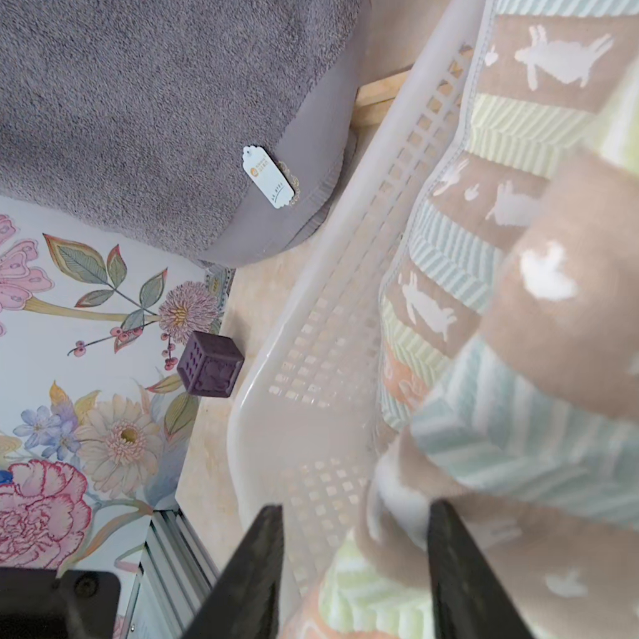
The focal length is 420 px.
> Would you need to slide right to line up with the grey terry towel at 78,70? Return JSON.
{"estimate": false}
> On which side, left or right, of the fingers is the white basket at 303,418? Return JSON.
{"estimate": "left"}
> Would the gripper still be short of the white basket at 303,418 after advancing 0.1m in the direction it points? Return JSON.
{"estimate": true}
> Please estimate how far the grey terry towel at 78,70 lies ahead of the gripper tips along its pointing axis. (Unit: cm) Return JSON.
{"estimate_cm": 34.1}
